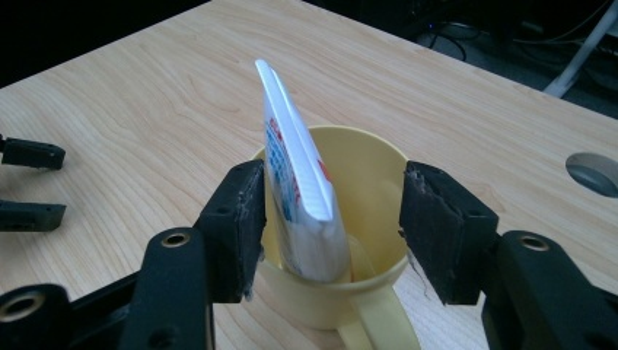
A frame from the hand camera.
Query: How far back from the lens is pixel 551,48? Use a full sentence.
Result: From the viewpoint of this photo, pixel 551,48 is 154.5 centimeters away.
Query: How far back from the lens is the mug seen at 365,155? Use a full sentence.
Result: From the viewpoint of this photo, the mug seen at 365,155 is 17.2 centimeters away.
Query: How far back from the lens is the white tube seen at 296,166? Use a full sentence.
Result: From the viewpoint of this photo, the white tube seen at 296,166 is 7.3 centimeters away.
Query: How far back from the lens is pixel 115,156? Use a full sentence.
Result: From the viewpoint of this photo, pixel 115,156 is 29.9 centimeters away.
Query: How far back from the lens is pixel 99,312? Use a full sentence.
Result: From the viewpoint of this photo, pixel 99,312 is 6.3 centimeters away.
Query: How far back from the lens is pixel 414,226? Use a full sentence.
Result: From the viewpoint of this photo, pixel 414,226 is 9.6 centimeters away.
